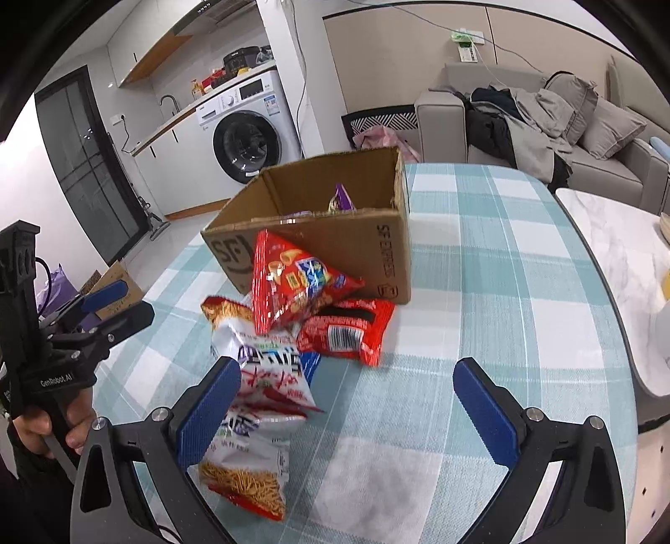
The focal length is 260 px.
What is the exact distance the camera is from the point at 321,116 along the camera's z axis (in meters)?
1.226

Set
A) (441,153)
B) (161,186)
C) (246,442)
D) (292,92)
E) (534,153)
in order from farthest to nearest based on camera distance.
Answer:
(161,186), (292,92), (441,153), (534,153), (246,442)

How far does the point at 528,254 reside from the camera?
0.253m

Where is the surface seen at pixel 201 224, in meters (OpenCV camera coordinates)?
(-1.224, -0.546, 1.865)

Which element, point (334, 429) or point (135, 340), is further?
point (135, 340)

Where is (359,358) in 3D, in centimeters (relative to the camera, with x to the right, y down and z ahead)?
(1.1, 5.9, 21.3)

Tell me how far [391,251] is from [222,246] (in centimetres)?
17.1

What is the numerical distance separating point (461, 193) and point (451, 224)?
0.320ft

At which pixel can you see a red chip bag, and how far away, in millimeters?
(293, 285), 189 millimeters

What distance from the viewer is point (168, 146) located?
149.7 centimetres

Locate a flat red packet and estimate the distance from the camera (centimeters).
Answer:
[348,331], 20.7 centimeters

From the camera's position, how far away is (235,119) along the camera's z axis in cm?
116.3

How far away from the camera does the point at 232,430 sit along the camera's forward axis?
13.5 cm

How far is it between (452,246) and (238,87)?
151.7cm

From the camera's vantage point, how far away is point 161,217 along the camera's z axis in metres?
2.130

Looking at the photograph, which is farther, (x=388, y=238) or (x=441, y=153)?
(x=441, y=153)

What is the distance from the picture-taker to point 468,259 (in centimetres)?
26.9

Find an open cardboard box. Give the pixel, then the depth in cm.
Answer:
(335, 243), 20.3 cm

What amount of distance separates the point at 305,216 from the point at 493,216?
27.8cm

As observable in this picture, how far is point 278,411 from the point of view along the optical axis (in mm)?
154
